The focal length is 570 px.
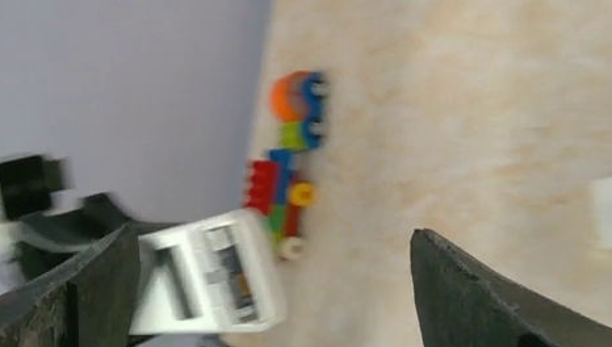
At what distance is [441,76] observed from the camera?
0.543 m

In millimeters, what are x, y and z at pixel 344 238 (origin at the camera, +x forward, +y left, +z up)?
(626, -42, -71)

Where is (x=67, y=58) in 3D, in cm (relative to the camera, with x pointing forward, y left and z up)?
(72.8, 31.2, 15.0)

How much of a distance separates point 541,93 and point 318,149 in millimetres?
292

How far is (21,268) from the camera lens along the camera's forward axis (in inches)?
13.40

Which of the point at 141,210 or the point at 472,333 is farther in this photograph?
the point at 141,210

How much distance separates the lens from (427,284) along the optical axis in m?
0.134

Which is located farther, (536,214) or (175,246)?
(536,214)

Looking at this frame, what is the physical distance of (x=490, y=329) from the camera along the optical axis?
9.4 cm

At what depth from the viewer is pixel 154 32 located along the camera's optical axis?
78.9cm

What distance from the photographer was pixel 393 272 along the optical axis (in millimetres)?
560

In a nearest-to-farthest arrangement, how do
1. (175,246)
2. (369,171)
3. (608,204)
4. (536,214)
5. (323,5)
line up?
(175,246)
(608,204)
(536,214)
(369,171)
(323,5)

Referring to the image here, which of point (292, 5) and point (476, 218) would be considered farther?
point (292, 5)

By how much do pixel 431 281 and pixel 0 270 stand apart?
709mm

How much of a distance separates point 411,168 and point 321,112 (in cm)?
16.3

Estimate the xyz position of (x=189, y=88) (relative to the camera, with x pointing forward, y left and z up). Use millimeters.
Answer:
(824, 170, 124)

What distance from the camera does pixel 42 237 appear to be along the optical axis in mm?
326

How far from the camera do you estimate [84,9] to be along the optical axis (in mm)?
736

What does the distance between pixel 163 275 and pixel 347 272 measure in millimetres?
356

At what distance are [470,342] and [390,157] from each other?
485 mm

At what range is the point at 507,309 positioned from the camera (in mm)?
92

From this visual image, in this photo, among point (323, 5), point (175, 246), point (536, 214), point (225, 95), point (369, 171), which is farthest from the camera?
point (225, 95)

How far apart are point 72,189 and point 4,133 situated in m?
0.110
